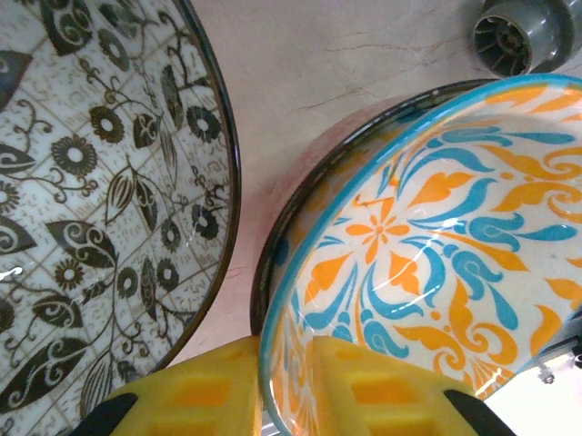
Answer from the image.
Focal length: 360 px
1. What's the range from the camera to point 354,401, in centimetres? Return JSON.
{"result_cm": 6.0}
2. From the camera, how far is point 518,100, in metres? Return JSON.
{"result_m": 0.080}
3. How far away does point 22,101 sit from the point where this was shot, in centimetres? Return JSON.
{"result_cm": 8.3}
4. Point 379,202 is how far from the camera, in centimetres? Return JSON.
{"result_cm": 12.5}
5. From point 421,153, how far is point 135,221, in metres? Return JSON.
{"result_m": 0.088}
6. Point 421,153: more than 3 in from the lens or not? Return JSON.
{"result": true}
